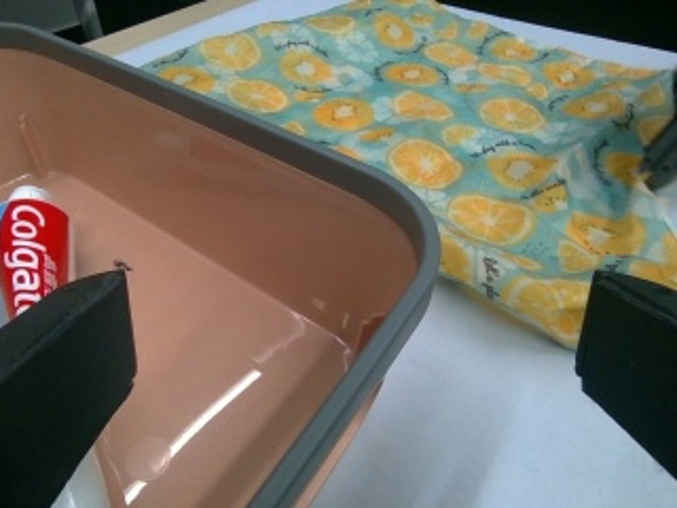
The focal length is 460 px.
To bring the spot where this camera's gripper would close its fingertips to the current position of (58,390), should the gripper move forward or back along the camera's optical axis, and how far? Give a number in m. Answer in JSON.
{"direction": "back", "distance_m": 0.050}

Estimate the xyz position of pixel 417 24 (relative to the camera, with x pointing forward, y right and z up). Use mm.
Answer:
(447, 76, 222)

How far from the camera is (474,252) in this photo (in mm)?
236

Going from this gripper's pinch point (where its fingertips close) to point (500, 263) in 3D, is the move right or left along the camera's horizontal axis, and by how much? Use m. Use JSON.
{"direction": "right", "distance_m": 0.076}

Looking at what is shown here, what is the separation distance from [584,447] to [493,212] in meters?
0.139

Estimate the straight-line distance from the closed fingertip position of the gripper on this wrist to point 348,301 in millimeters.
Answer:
83

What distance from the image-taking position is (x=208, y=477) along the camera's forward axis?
0.166m

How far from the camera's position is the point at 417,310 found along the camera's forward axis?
12.0cm

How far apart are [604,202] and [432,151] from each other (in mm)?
110

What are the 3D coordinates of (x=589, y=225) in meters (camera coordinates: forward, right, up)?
(0.275, 0.146, 0.017)

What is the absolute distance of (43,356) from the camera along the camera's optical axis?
0.061 m

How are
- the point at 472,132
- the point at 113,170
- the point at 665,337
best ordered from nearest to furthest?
the point at 665,337 → the point at 113,170 → the point at 472,132

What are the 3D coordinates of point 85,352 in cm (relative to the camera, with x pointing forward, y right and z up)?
(7.0, -4.0, -1.5)

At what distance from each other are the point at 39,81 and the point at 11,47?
0.063ft

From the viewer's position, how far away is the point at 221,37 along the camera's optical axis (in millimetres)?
372

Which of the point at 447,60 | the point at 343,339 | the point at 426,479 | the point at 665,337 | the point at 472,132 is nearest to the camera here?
the point at 665,337

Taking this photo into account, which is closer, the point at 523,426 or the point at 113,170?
the point at 523,426

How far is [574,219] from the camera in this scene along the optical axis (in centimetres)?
27.8

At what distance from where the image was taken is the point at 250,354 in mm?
202

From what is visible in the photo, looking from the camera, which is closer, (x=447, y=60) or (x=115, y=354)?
(x=115, y=354)

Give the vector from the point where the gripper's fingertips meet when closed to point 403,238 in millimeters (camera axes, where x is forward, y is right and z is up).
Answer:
(38, 18, 13)

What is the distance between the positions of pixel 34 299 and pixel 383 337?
0.418ft

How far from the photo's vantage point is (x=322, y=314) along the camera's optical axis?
0.691ft

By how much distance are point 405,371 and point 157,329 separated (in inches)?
4.47

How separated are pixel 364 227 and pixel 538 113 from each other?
0.272 meters

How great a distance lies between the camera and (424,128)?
1.126 feet
